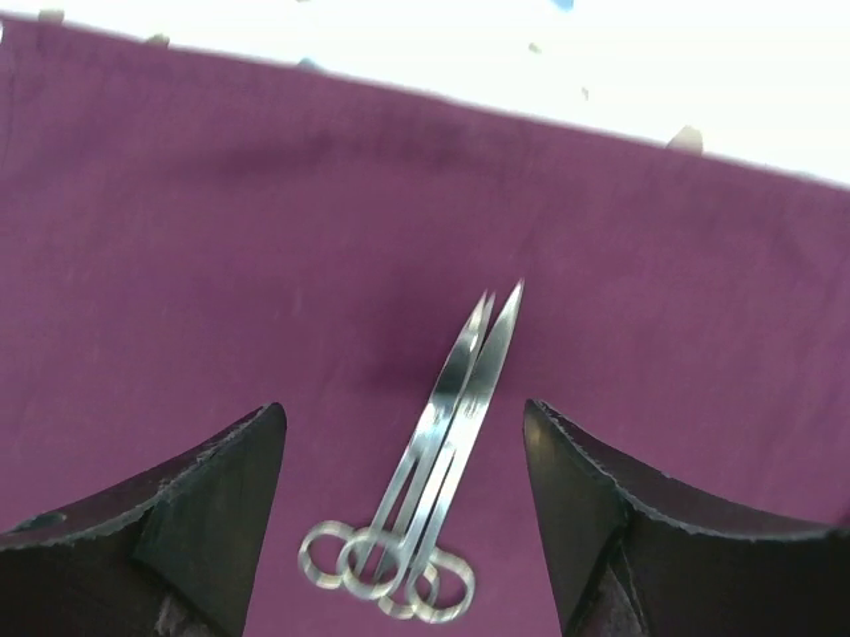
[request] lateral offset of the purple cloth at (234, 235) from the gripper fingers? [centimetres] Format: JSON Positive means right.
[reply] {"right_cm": -6.5}
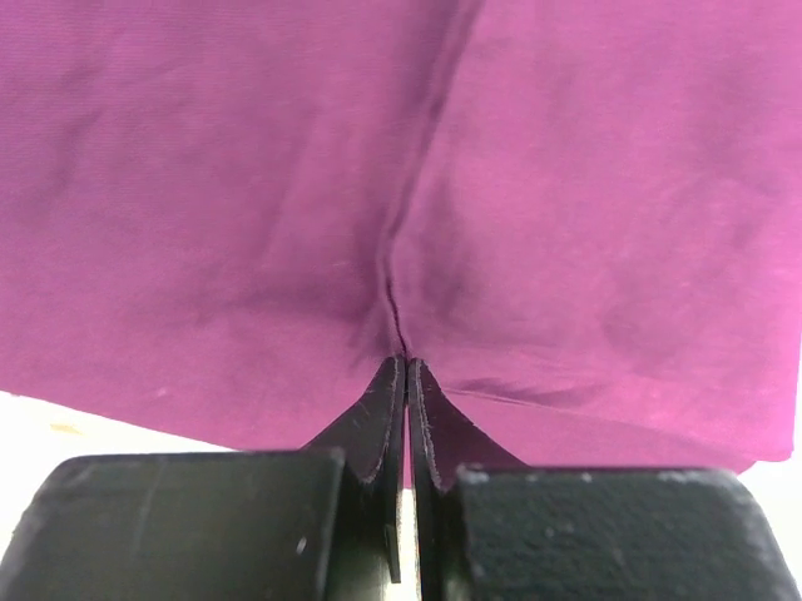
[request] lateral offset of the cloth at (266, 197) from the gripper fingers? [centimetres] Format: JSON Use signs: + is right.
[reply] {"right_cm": -3.9}
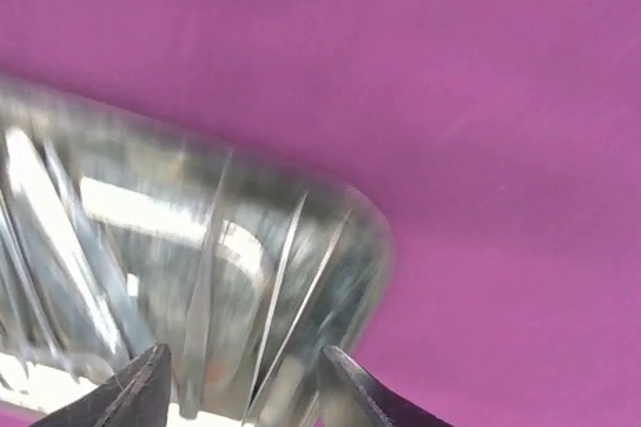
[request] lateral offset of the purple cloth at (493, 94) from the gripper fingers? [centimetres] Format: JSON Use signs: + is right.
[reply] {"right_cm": 7.3}
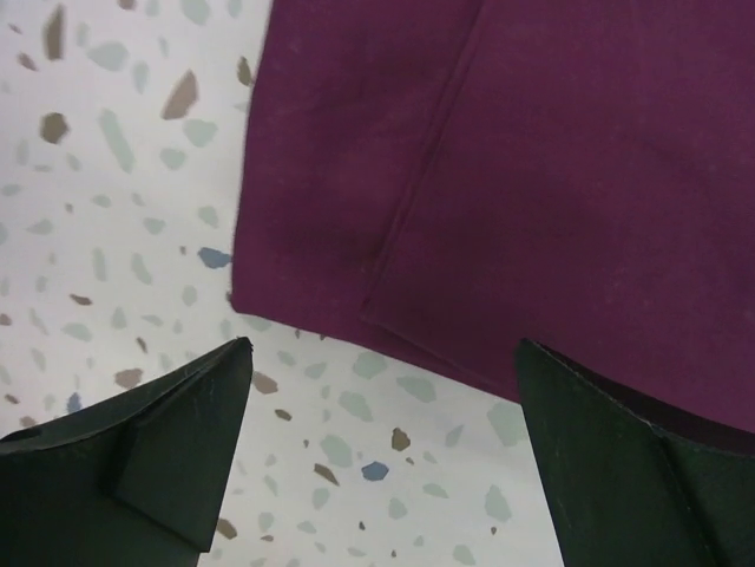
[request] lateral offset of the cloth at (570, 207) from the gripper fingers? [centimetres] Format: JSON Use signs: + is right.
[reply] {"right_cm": 7.1}
